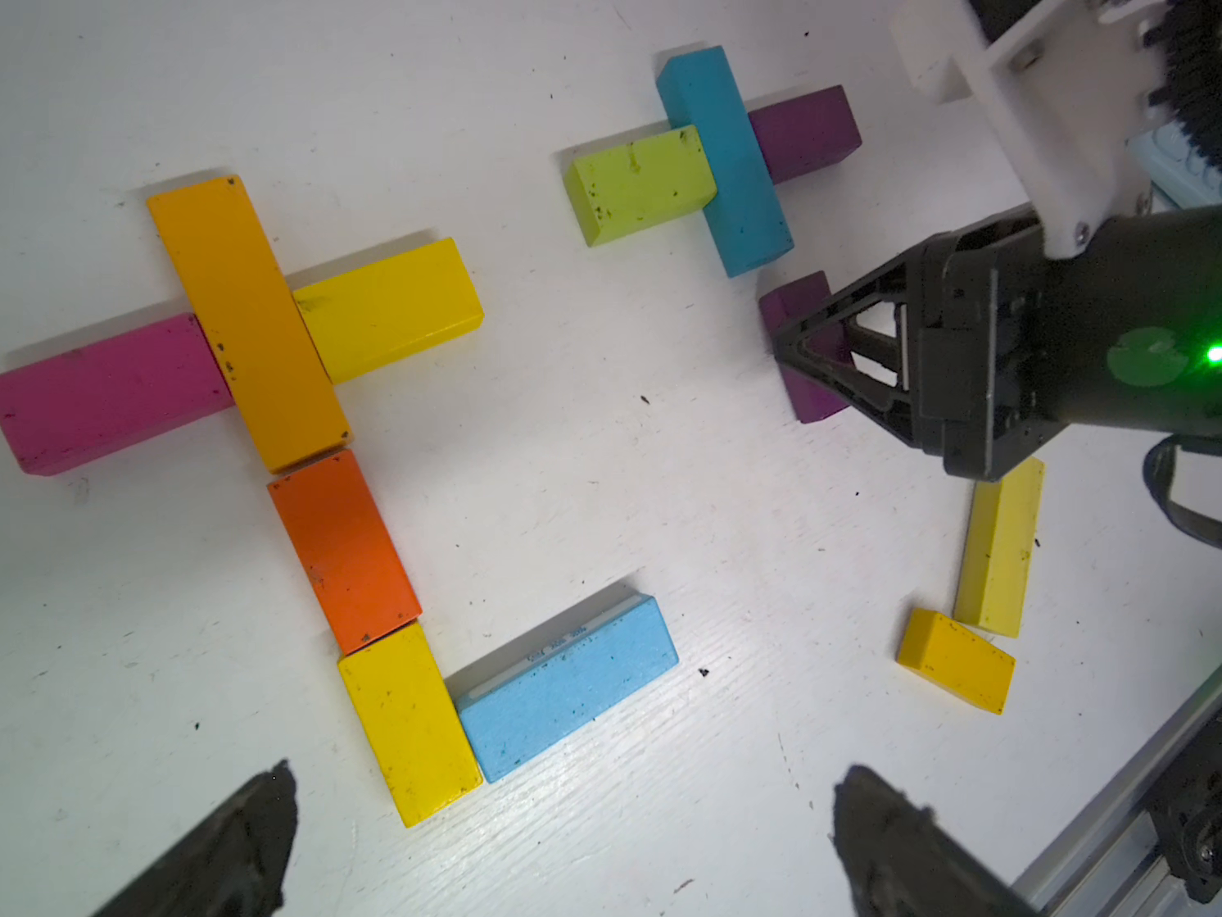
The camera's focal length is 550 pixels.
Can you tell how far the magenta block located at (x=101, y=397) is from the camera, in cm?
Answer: Maybe 17 cm.
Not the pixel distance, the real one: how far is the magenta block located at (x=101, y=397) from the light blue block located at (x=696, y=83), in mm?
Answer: approx 255 mm
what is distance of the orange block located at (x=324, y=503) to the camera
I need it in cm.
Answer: It's 19 cm away.
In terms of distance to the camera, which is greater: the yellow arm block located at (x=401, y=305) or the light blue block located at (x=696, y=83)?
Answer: The light blue block lies farther out.
